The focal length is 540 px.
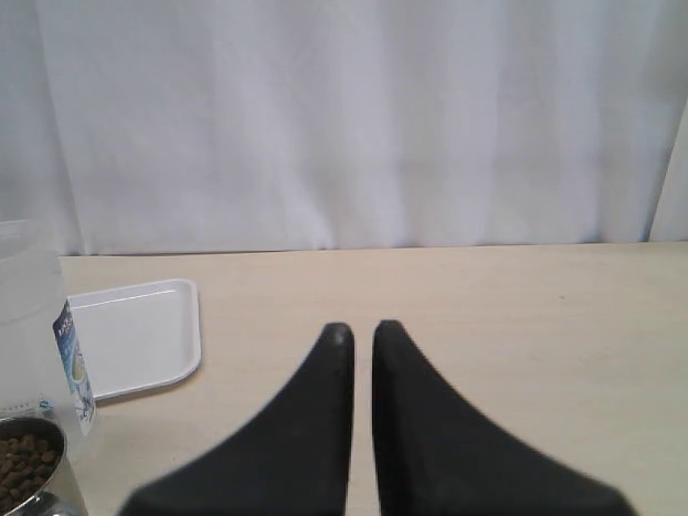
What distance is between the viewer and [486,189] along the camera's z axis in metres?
0.655

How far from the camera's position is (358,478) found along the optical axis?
1.232 feet

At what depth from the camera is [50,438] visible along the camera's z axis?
1.052ft

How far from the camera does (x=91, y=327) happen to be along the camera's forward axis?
55.2cm

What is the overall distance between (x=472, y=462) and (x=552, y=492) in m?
0.010

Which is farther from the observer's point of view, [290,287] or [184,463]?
[290,287]

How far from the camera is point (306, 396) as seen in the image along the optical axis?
8.4 cm

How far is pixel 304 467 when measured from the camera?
0.063m

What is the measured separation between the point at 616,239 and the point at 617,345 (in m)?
0.230

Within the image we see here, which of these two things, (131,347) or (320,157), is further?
(320,157)

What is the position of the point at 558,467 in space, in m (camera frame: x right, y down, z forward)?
(0.024, 0.024, 0.064)

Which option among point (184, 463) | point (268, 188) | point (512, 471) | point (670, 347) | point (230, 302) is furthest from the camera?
point (268, 188)

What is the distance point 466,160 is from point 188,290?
35.2 cm

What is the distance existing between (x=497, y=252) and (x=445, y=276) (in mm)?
92

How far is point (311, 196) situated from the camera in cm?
66.4

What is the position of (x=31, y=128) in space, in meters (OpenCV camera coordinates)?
(-0.361, -0.150, 0.630)

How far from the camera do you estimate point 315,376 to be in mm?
91

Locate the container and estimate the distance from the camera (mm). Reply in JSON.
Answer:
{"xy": [31, 314], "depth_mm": 345}
